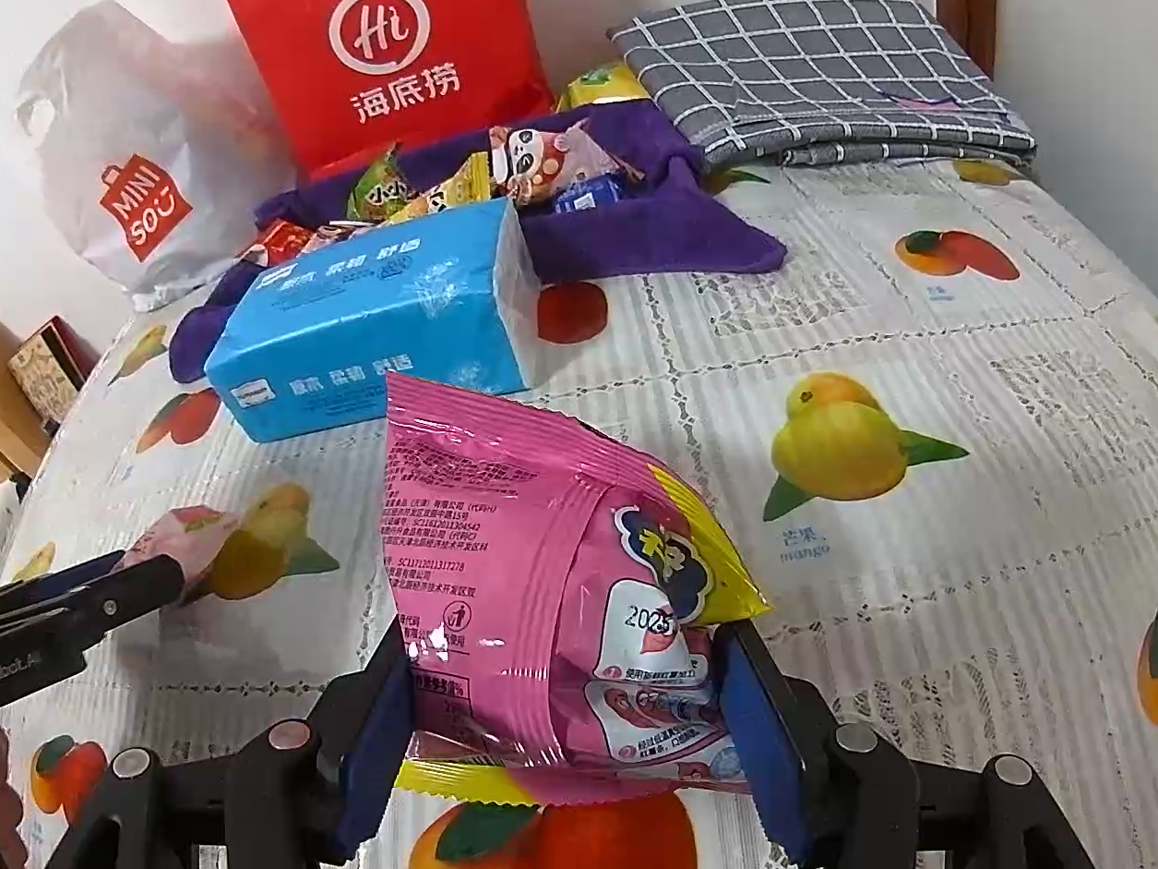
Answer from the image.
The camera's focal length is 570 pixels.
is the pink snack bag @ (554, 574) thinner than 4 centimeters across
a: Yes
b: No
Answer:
b
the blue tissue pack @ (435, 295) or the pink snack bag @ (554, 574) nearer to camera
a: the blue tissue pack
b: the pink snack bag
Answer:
b
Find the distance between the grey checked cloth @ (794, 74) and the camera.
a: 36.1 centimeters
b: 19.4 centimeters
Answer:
a
